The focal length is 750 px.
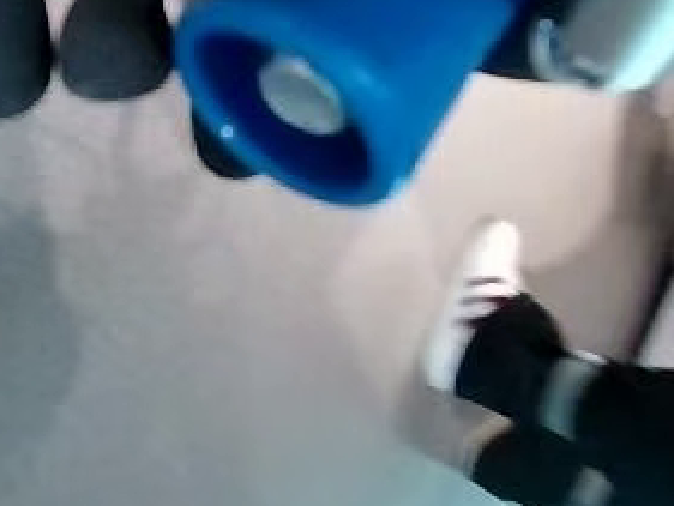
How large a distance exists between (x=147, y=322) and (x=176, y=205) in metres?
0.11

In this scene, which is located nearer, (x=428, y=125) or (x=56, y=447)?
(x=428, y=125)

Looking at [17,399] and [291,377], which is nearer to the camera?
[17,399]

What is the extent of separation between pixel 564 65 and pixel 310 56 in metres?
0.03

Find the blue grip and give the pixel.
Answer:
[353,51]

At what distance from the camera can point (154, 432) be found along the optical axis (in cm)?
73.2

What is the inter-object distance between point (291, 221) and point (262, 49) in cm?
70.8

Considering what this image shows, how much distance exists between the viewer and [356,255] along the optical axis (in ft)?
3.06

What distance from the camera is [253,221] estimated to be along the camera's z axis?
753 mm

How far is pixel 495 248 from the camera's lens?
1120mm

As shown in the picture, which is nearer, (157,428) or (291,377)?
(157,428)

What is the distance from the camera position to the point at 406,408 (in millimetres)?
1163

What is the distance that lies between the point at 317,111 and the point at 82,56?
0.04 meters

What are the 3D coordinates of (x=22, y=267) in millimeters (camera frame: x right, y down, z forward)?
(-240, 12, 551)

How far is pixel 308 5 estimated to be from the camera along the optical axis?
7.8 cm

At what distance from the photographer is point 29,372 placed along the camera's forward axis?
0.59 m

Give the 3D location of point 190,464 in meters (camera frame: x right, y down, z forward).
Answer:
(-0.154, 0.218, 0.791)

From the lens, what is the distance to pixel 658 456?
0.91 m
